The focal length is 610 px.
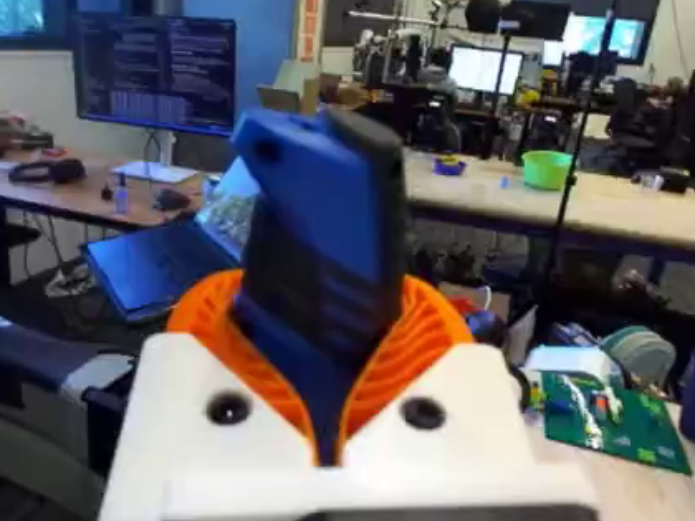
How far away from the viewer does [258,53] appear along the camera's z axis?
9.388ft

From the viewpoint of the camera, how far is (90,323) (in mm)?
2416

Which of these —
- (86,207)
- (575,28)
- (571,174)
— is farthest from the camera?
(575,28)

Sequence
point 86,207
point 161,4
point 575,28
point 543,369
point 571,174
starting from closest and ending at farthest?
point 543,369 < point 86,207 < point 571,174 < point 161,4 < point 575,28

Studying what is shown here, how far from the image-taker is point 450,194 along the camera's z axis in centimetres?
227.4

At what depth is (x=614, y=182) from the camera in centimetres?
278.4

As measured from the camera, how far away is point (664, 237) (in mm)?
2073

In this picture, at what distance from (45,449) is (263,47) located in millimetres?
2701

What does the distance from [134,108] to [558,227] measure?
4.770 feet

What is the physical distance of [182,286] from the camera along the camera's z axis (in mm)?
1036

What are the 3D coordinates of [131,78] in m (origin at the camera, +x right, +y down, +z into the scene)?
(-0.711, -0.600, 1.930)

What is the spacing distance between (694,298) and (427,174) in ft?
5.761

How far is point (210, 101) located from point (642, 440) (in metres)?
1.532

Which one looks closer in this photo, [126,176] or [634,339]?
[634,339]

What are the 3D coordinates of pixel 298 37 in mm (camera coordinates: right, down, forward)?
(-240, -1092, 2910)

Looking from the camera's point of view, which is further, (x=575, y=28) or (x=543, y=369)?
(x=575, y=28)

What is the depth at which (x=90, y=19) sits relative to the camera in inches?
75.40

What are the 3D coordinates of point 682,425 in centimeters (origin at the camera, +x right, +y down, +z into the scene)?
(42.7, 21.2, 81.4)

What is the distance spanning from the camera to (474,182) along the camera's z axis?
8.145ft

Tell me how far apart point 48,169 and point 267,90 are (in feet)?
2.838

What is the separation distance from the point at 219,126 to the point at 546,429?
56.54 inches

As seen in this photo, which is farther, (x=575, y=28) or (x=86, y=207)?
(x=575, y=28)

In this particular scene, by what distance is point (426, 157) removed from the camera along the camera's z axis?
285.1 cm
